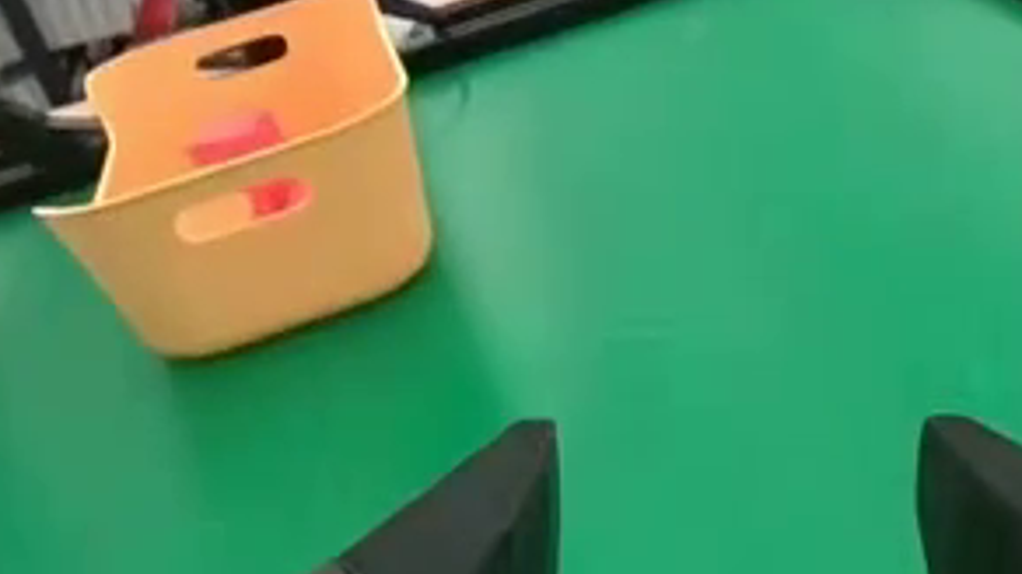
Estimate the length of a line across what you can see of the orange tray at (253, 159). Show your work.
Physical span ~ 12.8 cm
Opposite edges: (60, 240), (411, 123)
Span in pixels = sqrt((411 - 60)**2 + (240 - 123)**2) = 370 px
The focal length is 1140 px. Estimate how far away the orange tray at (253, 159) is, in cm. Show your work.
Distance from the camera = focal length * physical span / span in pixels = 1140 * 12.8 / 370 = 39.4 cm
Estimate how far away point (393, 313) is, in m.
0.441
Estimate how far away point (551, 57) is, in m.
0.640
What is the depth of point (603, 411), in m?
0.362
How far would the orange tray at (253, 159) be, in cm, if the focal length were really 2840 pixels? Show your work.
Distance from the camera = focal length * physical span / span in pixels = 2840 * 12.8 / 370 = 98.2 cm
